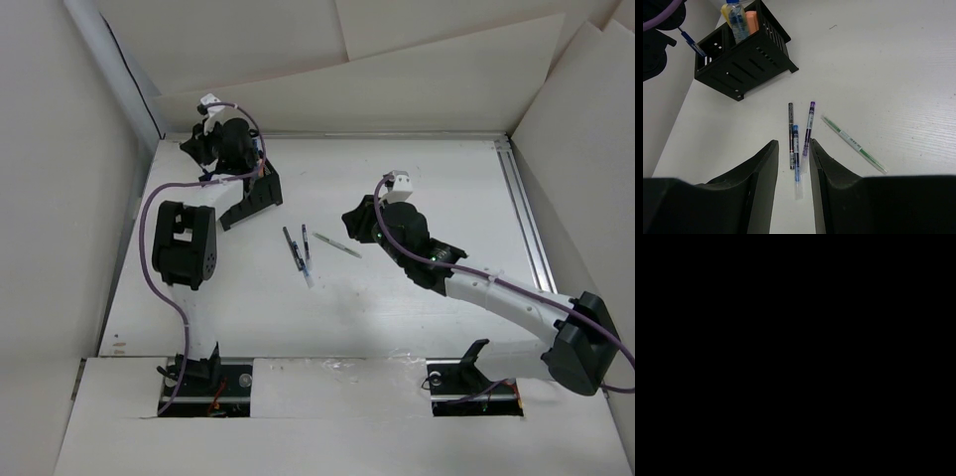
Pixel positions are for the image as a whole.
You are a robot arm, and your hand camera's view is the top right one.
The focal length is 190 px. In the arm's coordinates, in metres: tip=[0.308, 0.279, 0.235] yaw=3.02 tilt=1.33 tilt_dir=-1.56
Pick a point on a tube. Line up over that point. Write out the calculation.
Tube: pixel (736, 20)
Where the gripper would land: (857, 176)
Gap right in the image ≈ -0.151 m
Gap up in the image ≈ 0.277 m
Image right, in the arm's axes = (cos(yaw), sin(yaw)) = (cos(3.02), sin(3.02)) = (-0.993, 0.121)
Image up, in the arm's axes = (-sin(yaw), cos(yaw)) = (-0.121, -0.993)
Move = gap right × image right + gap up × image up = -0.151 × (-0.993, 0.121) + 0.277 × (-0.121, -0.993) = (0.116, -0.293) m
New position = tip + move = (0.308, 0.279) + (0.116, -0.293) = (0.424, -0.014) m
Distance to move = √(0.116² + (-0.293)²) = 0.315 m
Lined up before moving (within 0.02 m)? 0.315 ≥ 0.02, so no
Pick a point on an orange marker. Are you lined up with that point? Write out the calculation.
Orange marker: pixel (751, 20)
Where the gripper would land: (857, 176)
Gap right in the image ≈ -0.129 m
Gap up in the image ≈ 0.279 m
Image right, in the arm's axes = (cos(yaw), sin(yaw)) = (cos(3.02), sin(3.02)) = (-0.993, 0.121)
Image up, in the arm's axes = (-sin(yaw), cos(yaw)) = (-0.121, -0.993)
Move = gap right × image right + gap up × image up = -0.129 × (-0.993, 0.121) + 0.279 × (-0.121, -0.993) = (0.094, -0.293) m
New position = tip + move = (0.308, 0.279) + (0.094, -0.293) = (0.402, -0.014) m
Distance to move = √(0.094² + (-0.293)²) = 0.308 m
Lined up (within 0.02 m)? 0.308 ≥ 0.02, so no
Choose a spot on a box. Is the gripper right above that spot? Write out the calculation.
Box: pixel (748, 58)
Where the gripper would land: (857, 176)
Gap right in the image ≈ -0.161 m
Gap up in the image ≈ 0.226 m
Image right, in the arm's axes = (cos(yaw), sin(yaw)) = (cos(3.02), sin(3.02)) = (-0.993, 0.121)
Image up, in the arm's axes = (-sin(yaw), cos(yaw)) = (-0.121, -0.993)
Move = gap right × image right + gap up × image up = -0.161 × (-0.993, 0.121) + 0.226 × (-0.121, -0.993) = (0.133, -0.244) m
New position = tip + move = (0.308, 0.279) + (0.133, -0.244) = (0.441, 0.035) m
Distance to move = √(0.133² + (-0.244)²) = 0.278 m
Lined up (within 0.02 m)? 0.278 ≥ 0.02, so no
